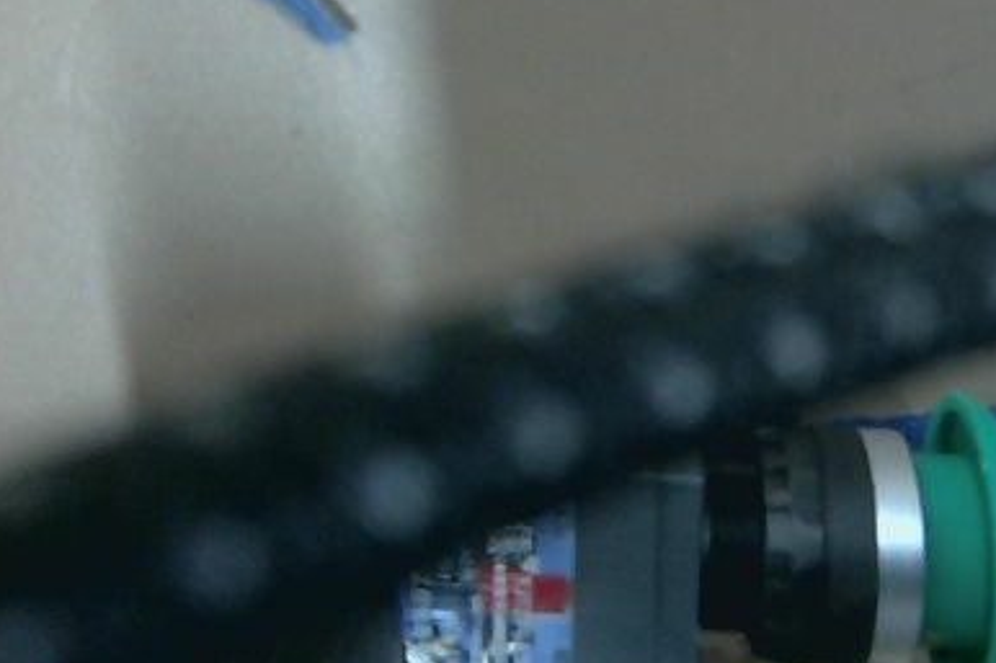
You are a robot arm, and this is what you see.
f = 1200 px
Current distance from fingertips to the green button at (958, 555)? Reply in plain English.
Answer:
Distance from the fingertips to the green button at (958, 555): 3.3 centimeters.
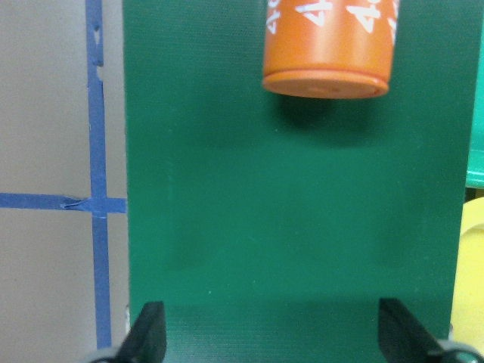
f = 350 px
Current distance from fingertips to the belt at (265, 227)? Reply in plain English.
Answer:
Distance from the fingertips to the belt at (265, 227): 3.7 centimeters.
